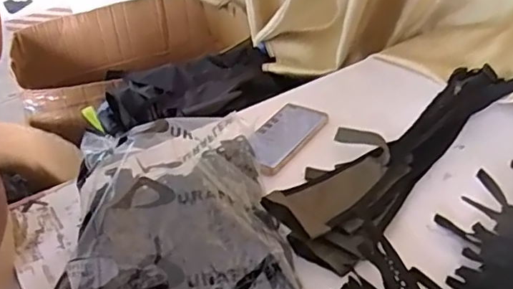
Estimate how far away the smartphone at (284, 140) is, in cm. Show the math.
Edge pixels: (260, 172), (324, 113)
True size across the view ≈ 13.0 cm
Apparent size = √((324 - 260)² + (172 - 113)²) = 87 px
Focal length ≈ 550 px
Depth = focal length × true size / apparent size = 550 × 13.0 / 87 = 82.2 cm
